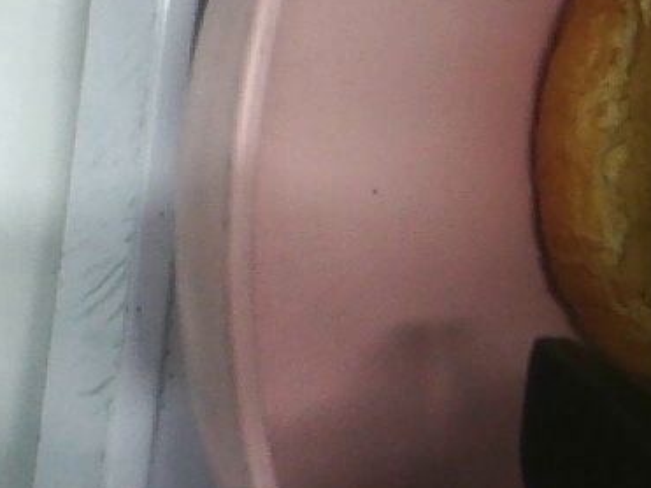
1. I need to know whether the burger at column 616, row 134 is less than 0.08m from the hand's fingertips. Format: JSON
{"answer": false}
2. I need to know whether the round pink plate at column 388, row 220 is less than 0.073m from the hand's fingertips. Format: JSON
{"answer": true}
